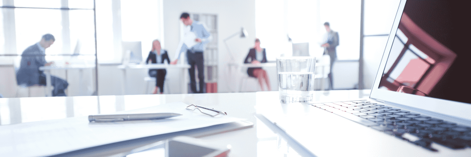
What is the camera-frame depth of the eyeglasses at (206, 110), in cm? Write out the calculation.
Edges: (188, 105), (225, 115)
Actual size across the line of sight ≈ 6.1 cm
Size in pixels = √((225 − 188)² + (115 − 105)²) = 38 px
Focal length ≈ 270 px
Distance from the camera = focal length × actual size ÷ size in pixels = 270 × 6.1 ÷ 38 = 43.3 cm
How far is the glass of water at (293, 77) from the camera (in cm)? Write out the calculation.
Edges: (295, 56), (295, 102)
Actual size across the line of sight ≈ 9.9 cm
Size in pixels = 102 − 56 = 46 px
Distance from the camera = focal length × actual size ÷ size in pixels = 270 × 9.9 ÷ 46 = 58.1 cm
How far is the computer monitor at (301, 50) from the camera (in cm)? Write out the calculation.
Edges: (292, 49), (308, 49)
Actual size across the line of sight ≈ 28.6 cm
Size in pixels = 308 − 292 = 16 px
Distance from the camera = focal length × actual size ÷ size in pixels = 270 × 28.6 ÷ 16 = 482.6 cm
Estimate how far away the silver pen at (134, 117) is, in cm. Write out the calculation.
Edges: (87, 119), (179, 115)
Actual size across the line of sight ≈ 12.7 cm
Size in pixels = √((179 − 87)² + (119 − 115)²) = 92 px
Distance from the camera = focal length × actual size ÷ size in pixels = 270 × 12.7 ÷ 92 = 37.3 cm
